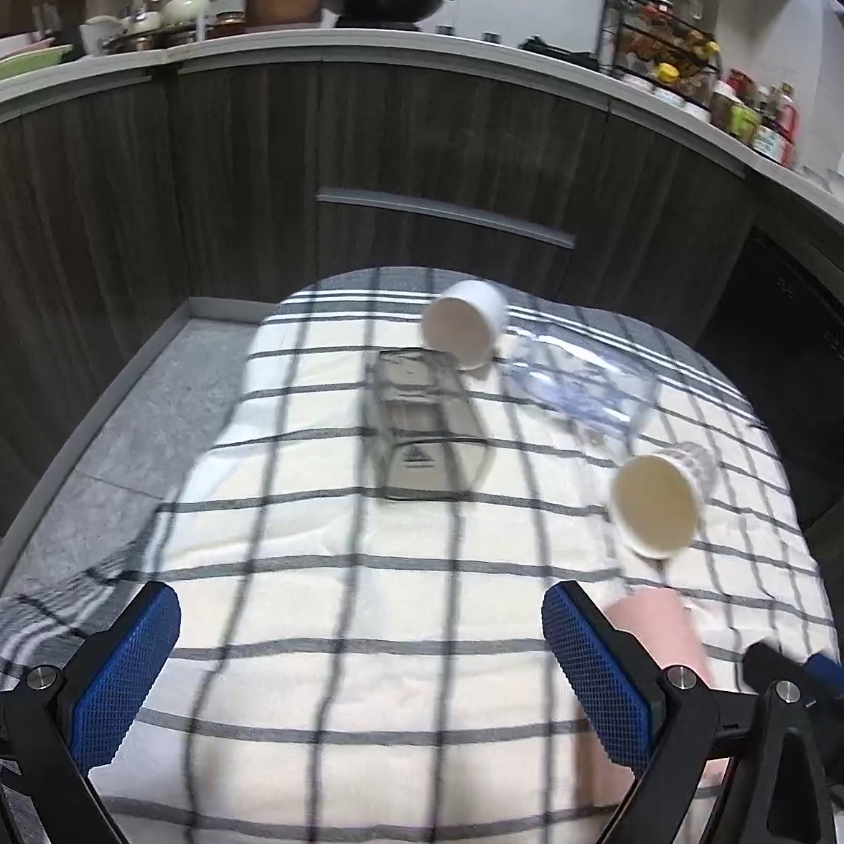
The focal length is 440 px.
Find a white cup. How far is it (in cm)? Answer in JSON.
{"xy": [463, 324], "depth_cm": 34.6}
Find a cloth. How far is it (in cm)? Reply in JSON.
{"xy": [359, 722], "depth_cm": 19.4}
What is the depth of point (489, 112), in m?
0.66
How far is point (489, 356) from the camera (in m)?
0.35
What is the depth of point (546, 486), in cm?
30.1
